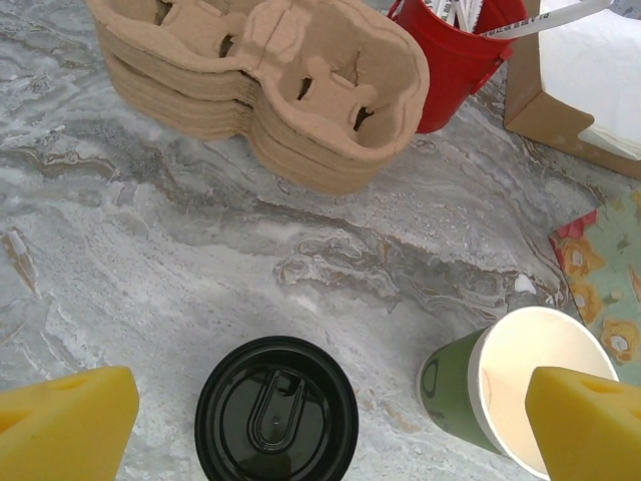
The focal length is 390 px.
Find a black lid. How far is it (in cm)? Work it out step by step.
Pixel: (276, 413)
Opposite edges: (197, 408), (357, 408)
Apparent span = 357 - 197 = 160 px
Physical span: about 9.1 cm
Distance = focal length * physical span / apparent span = 390 * 9.1 / 160 = 22.2 cm
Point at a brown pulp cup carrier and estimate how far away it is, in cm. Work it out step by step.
Pixel: (322, 80)
Opposite edges: (121, 97), (425, 97)
Apparent span = 425 - 121 = 304 px
Physical span: about 21.1 cm
Distance = focal length * physical span / apparent span = 390 * 21.1 / 304 = 27.1 cm
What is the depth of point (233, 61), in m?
0.23
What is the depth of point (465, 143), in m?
0.40
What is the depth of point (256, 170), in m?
0.34
